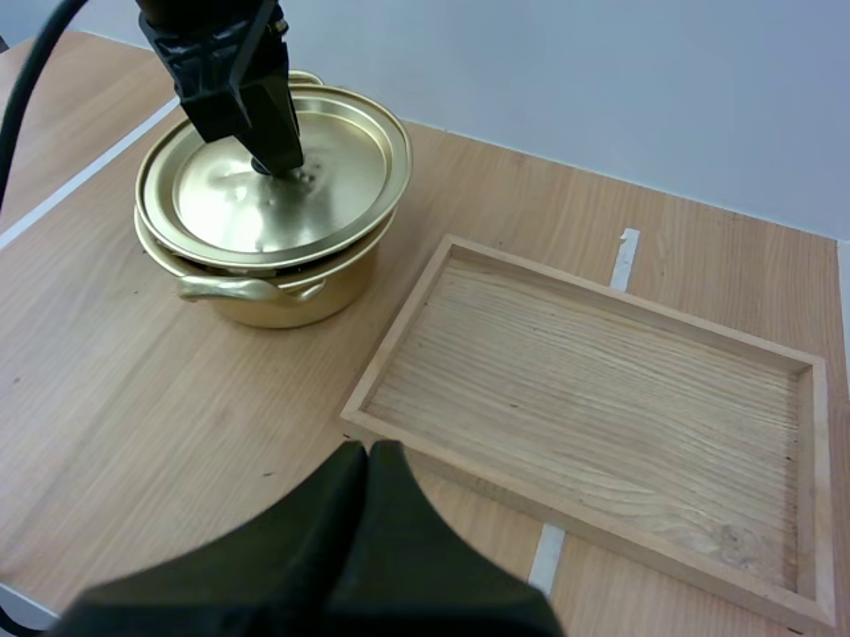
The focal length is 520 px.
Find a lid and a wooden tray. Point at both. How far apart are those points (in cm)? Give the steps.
Lid: at (226, 215), depth ≈ 30.8 cm
Wooden tray: at (659, 431), depth ≈ 30.7 cm
Gap in the image plane ≈ 29.1 cm
Depth gap = 30.8 - 30.7 = 0.1 cm
Distance = √(gap in the image plane² + depth gap²) = √(29.1² + 0.1²) = 29.1 cm
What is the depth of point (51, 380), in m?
0.324
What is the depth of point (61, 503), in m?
0.281
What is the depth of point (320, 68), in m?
0.489
